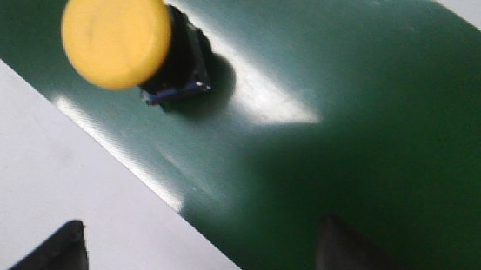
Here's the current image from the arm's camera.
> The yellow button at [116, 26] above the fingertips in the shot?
yes
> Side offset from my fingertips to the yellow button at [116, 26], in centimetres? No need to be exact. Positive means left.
+3
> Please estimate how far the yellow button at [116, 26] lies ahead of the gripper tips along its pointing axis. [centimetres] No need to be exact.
4
